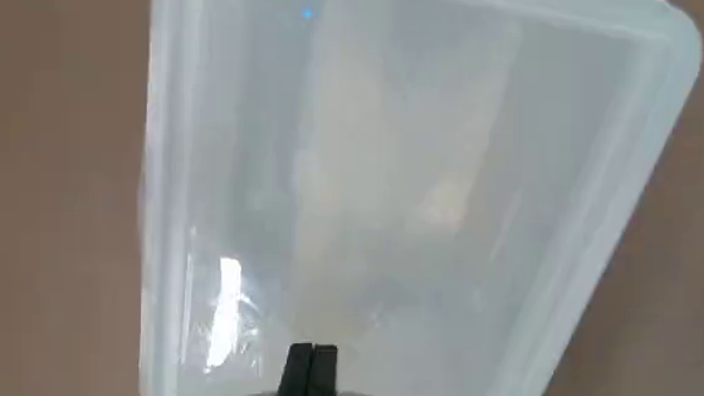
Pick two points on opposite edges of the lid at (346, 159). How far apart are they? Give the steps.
Real size: about 27.0 cm
Endpoints: (147, 149), (648, 175)
Apparent size = sqrt((648 - 147)^2 + (175 - 149)^2) = 502 px
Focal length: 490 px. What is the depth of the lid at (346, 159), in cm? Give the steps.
Depth = focal length * real size / apparent size = 490 * 27.0 / 502 = 26.4 cm
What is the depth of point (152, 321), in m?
0.30
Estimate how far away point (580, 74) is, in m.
0.25
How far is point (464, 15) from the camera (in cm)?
23.4
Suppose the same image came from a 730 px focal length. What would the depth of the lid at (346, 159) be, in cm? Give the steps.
Depth = focal length * real size / apparent size = 730 * 27.0 / 502 = 39.3 cm
